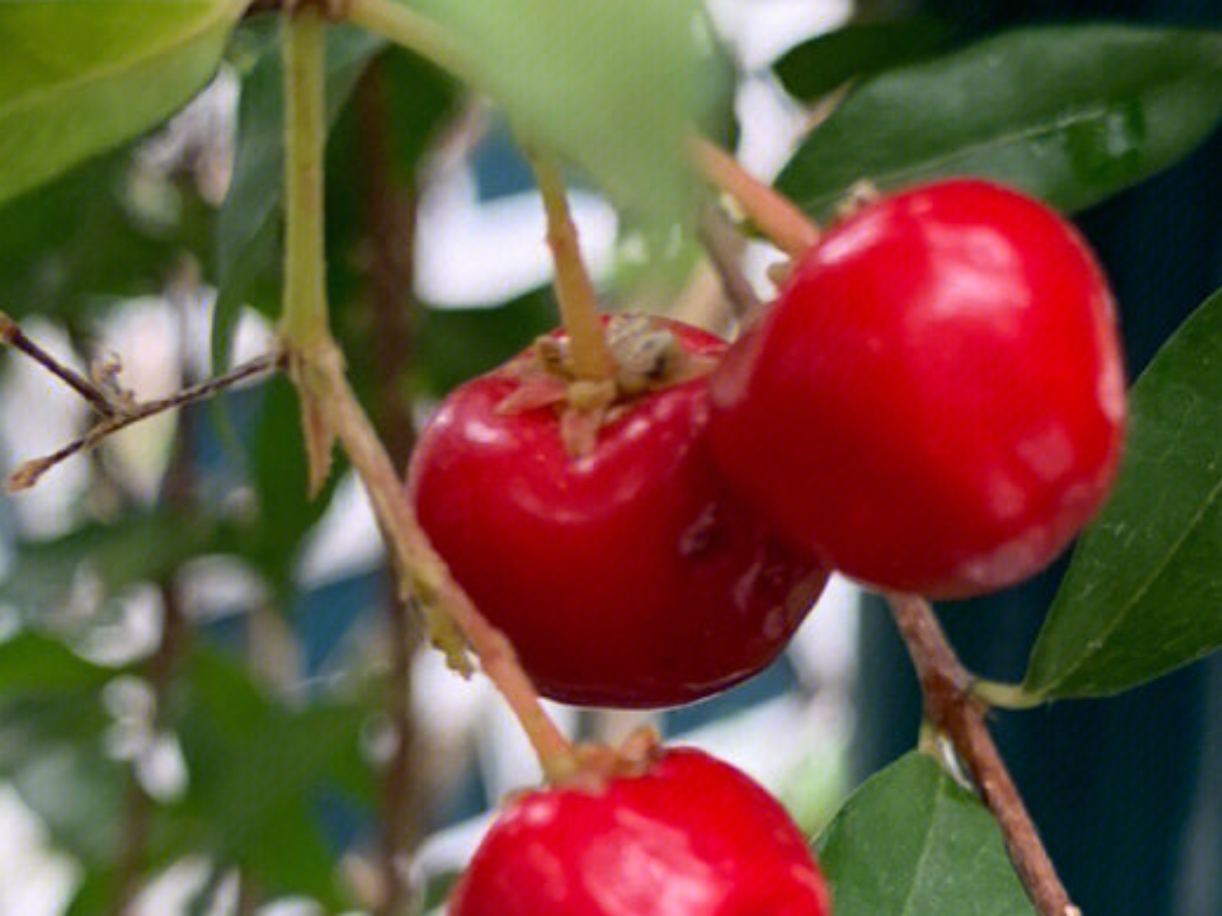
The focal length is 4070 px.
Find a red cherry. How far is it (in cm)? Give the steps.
Pixel: (931, 389)
Edges: (789, 535), (1081, 239)
Size in the image = sqrt((1081 - 789)^2 + (535 - 239)^2) = 416 px
Real size: about 1.9 cm
Depth = focal length * real size / size in the image = 4070 * 1.9 / 416 = 18.6 cm
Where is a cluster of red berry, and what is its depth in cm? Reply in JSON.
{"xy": [719, 573], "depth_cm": 20.9}
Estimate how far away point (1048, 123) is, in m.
0.255
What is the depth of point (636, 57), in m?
0.129
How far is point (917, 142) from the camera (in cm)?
25.4
